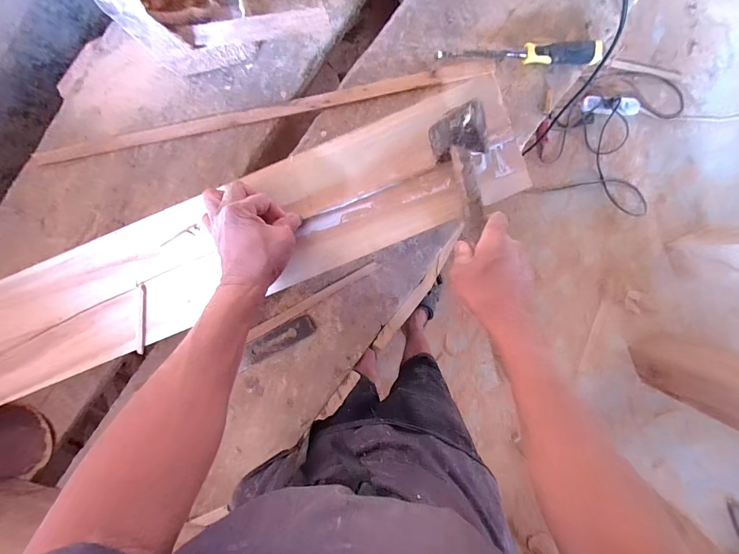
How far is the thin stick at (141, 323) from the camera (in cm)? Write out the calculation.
Edge pixels: (143, 283), (141, 354)
True span parallel to the image plane ≈ 9.5 cm
Apparent span = sqrt((143 - 141)^2 + (354 - 283)^2) = 71 px
Focal length ≈ 330 px
Depth = focal length * true span / apparent span = 330 * 9.5 / 71 = 44.2 cm
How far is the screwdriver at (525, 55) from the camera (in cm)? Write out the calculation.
Edge pixels: (436, 52), (602, 52)
True span parallel to the image plane ≈ 26.9 cm
Apparent span = 602 - 436 = 166 px
Depth = focal length * true span / apparent span = 330 * 26.9 / 166 = 53.5 cm
